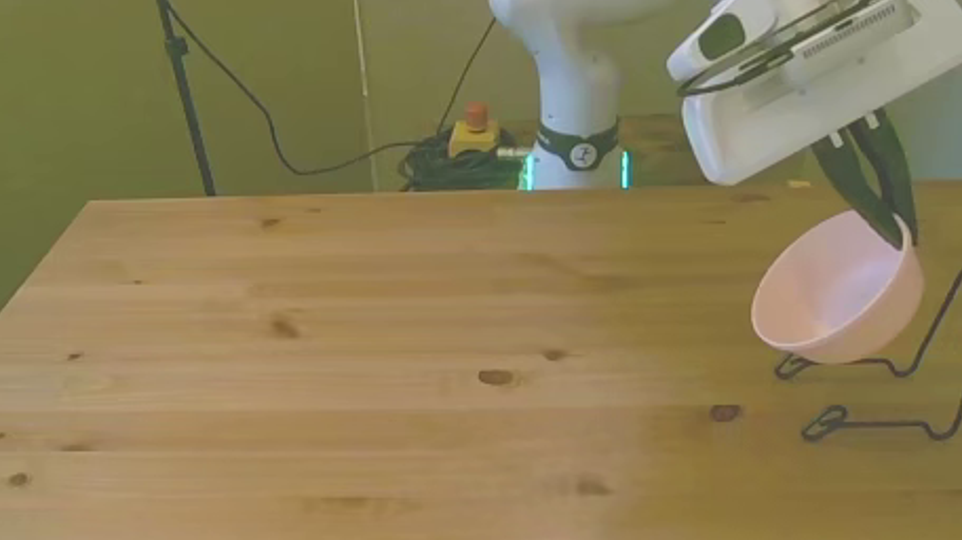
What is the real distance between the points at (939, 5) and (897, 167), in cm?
11.0
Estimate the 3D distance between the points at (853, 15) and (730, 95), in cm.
9.5
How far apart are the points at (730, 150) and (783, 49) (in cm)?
7.5
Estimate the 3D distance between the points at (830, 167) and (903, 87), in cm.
6.9
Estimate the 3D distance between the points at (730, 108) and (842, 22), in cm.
8.9
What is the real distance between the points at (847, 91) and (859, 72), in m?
0.015
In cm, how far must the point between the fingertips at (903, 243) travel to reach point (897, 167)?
5.6
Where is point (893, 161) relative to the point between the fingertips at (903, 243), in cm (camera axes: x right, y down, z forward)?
-1.5, -5.7, -1.5
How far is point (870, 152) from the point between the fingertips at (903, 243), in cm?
7.1
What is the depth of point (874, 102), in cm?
56.7
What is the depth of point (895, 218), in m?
0.578
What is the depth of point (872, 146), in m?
0.575
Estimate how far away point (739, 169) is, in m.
0.575
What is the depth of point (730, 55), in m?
0.555
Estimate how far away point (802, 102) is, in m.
0.569
